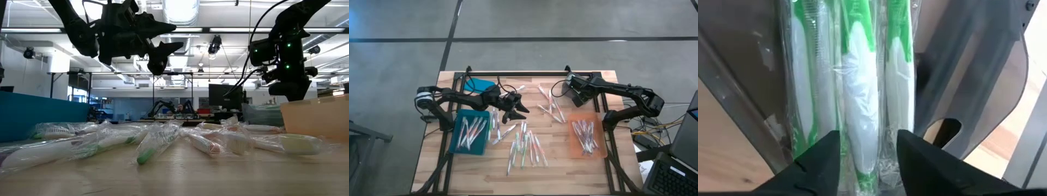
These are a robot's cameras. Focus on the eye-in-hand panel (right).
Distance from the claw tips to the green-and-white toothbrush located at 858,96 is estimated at 2.5 centimetres.
